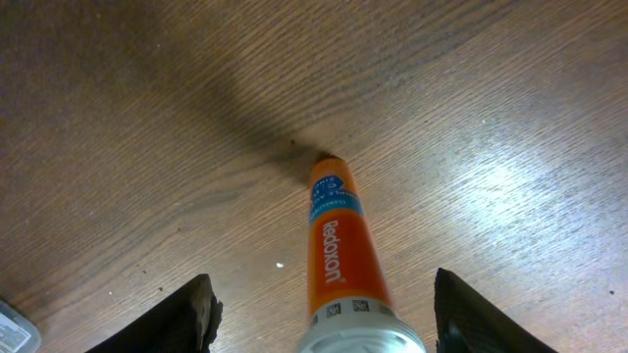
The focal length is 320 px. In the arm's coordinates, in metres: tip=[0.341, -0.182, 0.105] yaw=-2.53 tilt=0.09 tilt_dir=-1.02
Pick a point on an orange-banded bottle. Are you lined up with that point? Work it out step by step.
Orange-banded bottle: at (356, 325)
Where the gripper would land: (310, 292)
Gap right in the image ≈ 0.011 m
Gap up in the image ≈ 0.008 m, after correcting for the viewing angle (in raw pixels, the point is below the landing spot)
Image right, in the arm's axes = (cos(yaw), sin(yaw)) = (cos(-2.53), sin(-2.53)) = (-0.819, -0.574)
Image up, in the arm's axes = (-sin(yaw), cos(yaw)) = (0.574, -0.819)
Move = gap right * image right + gap up * image up = 0.011 * (-0.819, -0.574) + 0.008 * (0.574, -0.819) = (-0.004, -0.013) m
Goal = tip + move = (0.341, -0.182) + (-0.004, -0.013) = (0.337, -0.195) m
Length of the move = sqrt((-0.004)^2 + (-0.013)^2) = 0.014 m
Lined up (within 0.02 m)? 0.014 < 0.02, so yes
